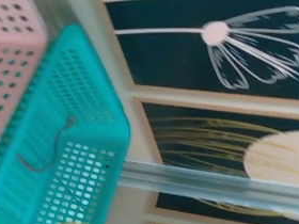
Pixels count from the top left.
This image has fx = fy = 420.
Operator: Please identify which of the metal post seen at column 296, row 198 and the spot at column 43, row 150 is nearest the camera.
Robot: The spot at column 43, row 150.
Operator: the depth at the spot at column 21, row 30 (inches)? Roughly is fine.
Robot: Depth: 18 inches.
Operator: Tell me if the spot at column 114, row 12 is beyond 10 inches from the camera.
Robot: Yep.
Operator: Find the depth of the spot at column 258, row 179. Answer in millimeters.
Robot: Approximately 789 millimeters.
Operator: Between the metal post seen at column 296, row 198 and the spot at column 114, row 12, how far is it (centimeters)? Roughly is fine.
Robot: roughly 49 centimeters
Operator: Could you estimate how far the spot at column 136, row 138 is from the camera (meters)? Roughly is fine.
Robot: It's 0.79 meters away.
